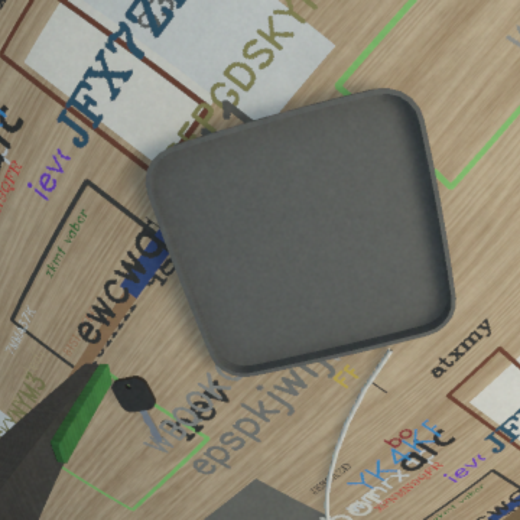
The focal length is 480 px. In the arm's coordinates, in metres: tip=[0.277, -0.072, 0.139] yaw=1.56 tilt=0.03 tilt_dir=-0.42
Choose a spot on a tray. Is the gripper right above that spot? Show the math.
Tray: at (308, 233)
Going straight down, the gripper lands at: (319, 225)
Error right in the image ≈ -0.005 m
Error up in the image ≈ -0.004 m
Image right, in the arm's axes = (cos(yaw), sin(yaw)) = (cos(1.56), sin(1.56)) = (0.011, 1.000)
Image up, in the arm's axes = (-sin(yaw), cos(yaw)) = (-1.000, 0.011)
Move = error right × image right + error up × image up = -0.005 × (0.011, 1.000) + (-0.004) × (-1.000, 0.011) = (0.004, -0.005) m
Goal = tip + move = (0.277, -0.072) + (0.004, -0.005) = (0.281, -0.077) m
Distance to move = √(0.004² + (-0.005)²) = 0.006 m
Lined up (within 0.02 m)? 0.006 < 0.02, so yes
